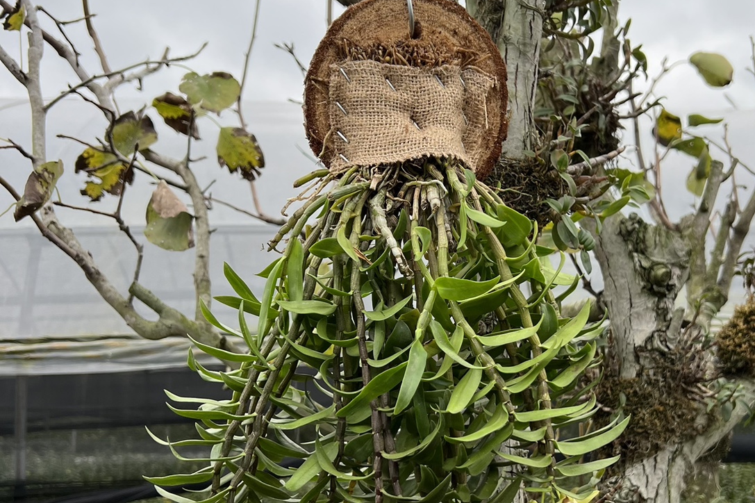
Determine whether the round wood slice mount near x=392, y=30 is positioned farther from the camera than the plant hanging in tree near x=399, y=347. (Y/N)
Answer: Y.
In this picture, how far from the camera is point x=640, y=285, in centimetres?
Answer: That's 122.1 centimetres.
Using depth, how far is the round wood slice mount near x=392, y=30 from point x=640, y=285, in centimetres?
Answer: My estimate is 50.8 centimetres.
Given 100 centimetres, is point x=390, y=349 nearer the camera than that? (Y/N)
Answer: Y.
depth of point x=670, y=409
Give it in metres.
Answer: Point x=670, y=409 sits about 1.225 metres away.
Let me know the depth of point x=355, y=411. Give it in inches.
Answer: 26.6 inches, roughly.
